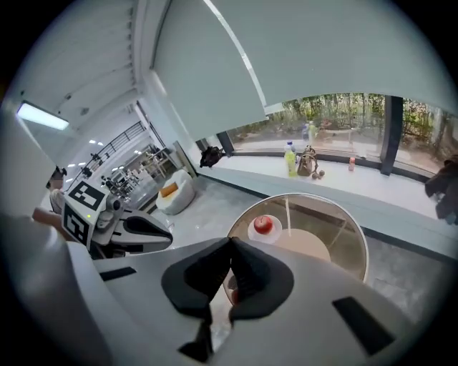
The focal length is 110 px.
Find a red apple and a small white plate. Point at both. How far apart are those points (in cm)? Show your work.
Red apple: pixel (262, 223), depth: about 44.4 cm
Small white plate: pixel (269, 238), depth: about 44.1 cm
Difference in the image plane: about 8.1 cm
Depth difference = 44.4 - 44.1 = 0.3 cm
Straight-line distance = sqrt(difference in the image plane^2 + depth difference^2) = sqrt(8.1^2 + 0.3^2) = 8.1 cm
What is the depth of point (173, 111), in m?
1.833
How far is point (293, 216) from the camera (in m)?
0.490
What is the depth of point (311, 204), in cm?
48.0
